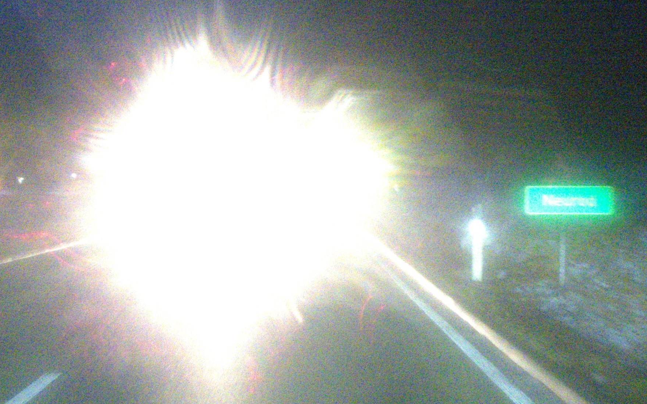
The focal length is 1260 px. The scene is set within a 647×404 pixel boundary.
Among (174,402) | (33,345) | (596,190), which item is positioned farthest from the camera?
(596,190)

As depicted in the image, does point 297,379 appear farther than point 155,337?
No

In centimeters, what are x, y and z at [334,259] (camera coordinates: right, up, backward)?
(59, -304, -6648)

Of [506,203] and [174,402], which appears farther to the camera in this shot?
[506,203]

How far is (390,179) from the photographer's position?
66434mm

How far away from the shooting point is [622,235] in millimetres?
15417

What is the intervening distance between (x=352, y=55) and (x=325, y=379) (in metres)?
57.3

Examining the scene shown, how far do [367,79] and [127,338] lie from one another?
5477cm

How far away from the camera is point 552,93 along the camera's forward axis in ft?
50.8

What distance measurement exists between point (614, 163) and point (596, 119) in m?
0.59

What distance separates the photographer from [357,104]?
218 feet

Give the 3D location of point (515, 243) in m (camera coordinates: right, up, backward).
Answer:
(2.40, -0.51, -15.73)

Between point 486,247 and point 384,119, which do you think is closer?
point 486,247

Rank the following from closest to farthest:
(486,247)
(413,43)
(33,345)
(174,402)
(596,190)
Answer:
1. (174,402)
2. (33,345)
3. (596,190)
4. (486,247)
5. (413,43)

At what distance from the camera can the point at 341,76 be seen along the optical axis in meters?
66.2

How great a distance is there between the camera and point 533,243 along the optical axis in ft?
51.1

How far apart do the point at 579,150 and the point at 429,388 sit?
695 centimetres

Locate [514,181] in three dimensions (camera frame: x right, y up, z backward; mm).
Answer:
(2367, 255, -15624)

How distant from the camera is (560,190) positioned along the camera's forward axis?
1551 cm

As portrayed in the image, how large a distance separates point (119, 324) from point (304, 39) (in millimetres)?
53616

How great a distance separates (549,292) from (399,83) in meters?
51.2

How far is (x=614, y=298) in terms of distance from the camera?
604 inches

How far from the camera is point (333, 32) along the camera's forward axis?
217 ft
